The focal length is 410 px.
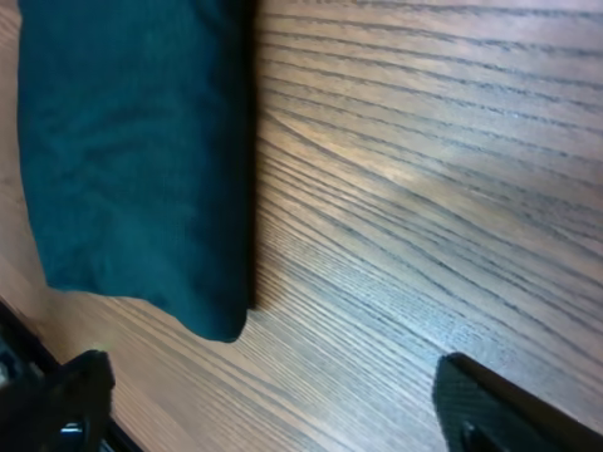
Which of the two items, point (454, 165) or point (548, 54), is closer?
point (548, 54)

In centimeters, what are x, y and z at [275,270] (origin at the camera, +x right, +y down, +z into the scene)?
(-1.5, 2.6, 23.6)

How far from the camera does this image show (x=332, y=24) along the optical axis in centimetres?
17.8

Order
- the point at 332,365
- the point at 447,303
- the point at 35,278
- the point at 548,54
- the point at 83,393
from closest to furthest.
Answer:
1. the point at 83,393
2. the point at 548,54
3. the point at 447,303
4. the point at 332,365
5. the point at 35,278

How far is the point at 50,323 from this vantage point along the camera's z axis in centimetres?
43.8

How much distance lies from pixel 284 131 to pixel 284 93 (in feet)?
0.060

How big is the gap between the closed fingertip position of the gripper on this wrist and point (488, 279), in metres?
0.117

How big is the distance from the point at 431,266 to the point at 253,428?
189mm

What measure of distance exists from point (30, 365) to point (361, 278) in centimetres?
43.1

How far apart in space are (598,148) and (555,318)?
0.217 ft

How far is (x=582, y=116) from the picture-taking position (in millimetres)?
144

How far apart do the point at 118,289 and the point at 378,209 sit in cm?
19.0

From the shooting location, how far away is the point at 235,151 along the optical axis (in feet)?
0.682

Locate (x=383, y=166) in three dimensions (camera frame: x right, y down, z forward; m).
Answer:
(0.036, -0.027, 0.185)

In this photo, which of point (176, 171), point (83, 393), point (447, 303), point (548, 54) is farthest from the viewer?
point (176, 171)

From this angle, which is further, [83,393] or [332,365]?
[332,365]

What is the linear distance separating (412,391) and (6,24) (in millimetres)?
407

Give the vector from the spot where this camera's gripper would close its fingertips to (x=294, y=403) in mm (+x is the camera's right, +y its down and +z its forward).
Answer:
(2, 79, 164)

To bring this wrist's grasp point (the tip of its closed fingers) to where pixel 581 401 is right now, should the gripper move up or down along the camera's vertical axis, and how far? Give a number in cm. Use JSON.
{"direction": "down", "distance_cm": 3.6}

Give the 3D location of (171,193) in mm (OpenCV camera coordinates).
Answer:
(-71, -17, 217)

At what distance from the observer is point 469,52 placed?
0.155 metres

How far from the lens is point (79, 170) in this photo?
265mm

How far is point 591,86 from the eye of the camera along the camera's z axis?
0.460 ft

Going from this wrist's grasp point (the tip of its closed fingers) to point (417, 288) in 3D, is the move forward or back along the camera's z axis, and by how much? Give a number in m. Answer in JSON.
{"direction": "forward", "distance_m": 0.098}

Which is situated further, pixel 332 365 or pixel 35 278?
pixel 35 278

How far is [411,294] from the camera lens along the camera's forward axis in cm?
19.5

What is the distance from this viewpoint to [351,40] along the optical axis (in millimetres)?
176
